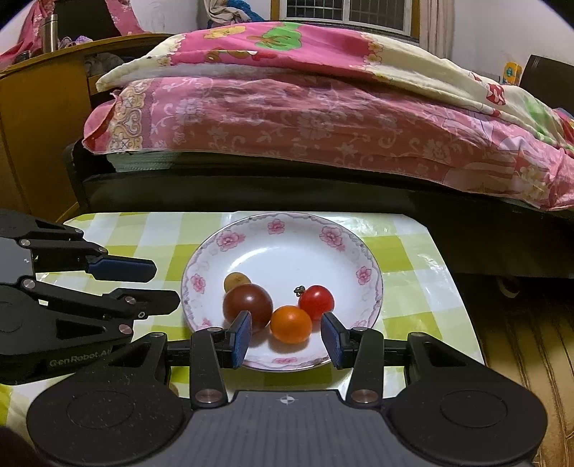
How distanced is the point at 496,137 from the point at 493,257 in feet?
0.694

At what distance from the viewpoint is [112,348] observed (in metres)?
0.098

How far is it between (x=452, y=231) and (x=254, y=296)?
12.39 inches

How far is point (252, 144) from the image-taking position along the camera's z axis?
309mm

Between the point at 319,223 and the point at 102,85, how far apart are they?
1.425 feet

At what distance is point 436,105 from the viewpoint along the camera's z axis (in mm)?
274

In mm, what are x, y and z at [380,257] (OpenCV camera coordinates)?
(103, 5, 290)

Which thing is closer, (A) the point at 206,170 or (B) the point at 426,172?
(B) the point at 426,172

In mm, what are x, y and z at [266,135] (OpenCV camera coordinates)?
(-28, -143, 301)

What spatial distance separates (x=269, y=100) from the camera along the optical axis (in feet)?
0.932

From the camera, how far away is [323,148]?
30.8 centimetres

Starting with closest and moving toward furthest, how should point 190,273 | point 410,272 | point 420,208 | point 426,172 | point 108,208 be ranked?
1. point 190,273
2. point 410,272
3. point 426,172
4. point 420,208
5. point 108,208

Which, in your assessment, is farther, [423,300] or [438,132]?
[438,132]

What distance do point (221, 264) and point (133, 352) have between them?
0.658 ft

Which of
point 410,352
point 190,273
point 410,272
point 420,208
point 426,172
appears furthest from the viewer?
point 420,208

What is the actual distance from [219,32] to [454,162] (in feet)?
1.395

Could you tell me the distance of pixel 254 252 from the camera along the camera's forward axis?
0.287 meters

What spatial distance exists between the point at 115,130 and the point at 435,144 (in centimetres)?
44.4

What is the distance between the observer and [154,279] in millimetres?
267

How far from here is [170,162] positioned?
346mm

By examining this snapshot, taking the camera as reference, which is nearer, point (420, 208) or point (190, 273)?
point (190, 273)

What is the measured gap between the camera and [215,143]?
30.9cm

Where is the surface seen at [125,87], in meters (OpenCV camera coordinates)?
(-0.266, -0.270, 0.308)
